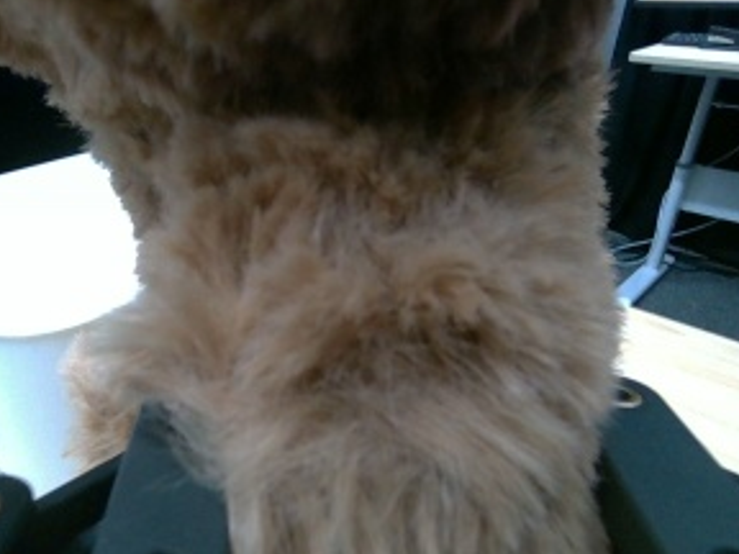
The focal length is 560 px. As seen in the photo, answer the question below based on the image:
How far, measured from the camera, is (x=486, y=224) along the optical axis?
0.066 m

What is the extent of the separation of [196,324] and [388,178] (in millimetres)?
29

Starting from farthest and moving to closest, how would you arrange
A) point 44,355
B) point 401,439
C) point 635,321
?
point 635,321 → point 44,355 → point 401,439

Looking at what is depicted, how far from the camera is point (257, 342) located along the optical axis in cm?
6.2

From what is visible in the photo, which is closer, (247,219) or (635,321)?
(247,219)

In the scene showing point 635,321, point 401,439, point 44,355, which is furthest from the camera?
point 635,321

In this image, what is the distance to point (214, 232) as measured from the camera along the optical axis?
0.066 meters

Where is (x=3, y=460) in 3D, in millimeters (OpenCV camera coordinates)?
(-150, 75, 217)

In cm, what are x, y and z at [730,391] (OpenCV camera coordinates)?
(25.2, 8.0, 41.2)

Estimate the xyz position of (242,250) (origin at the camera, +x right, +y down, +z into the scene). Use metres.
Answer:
(-0.015, -0.003, 0.065)

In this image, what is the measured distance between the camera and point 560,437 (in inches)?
2.52

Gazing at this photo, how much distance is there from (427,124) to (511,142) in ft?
0.034

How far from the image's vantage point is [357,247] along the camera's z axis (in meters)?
0.064

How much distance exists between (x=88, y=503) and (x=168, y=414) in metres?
0.016

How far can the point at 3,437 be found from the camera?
0.680ft

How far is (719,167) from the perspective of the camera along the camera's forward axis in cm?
176.1

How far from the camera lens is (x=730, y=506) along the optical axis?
0.060m

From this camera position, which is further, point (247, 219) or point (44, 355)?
point (44, 355)

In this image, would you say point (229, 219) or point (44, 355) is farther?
point (44, 355)

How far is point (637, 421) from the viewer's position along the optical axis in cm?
7.3
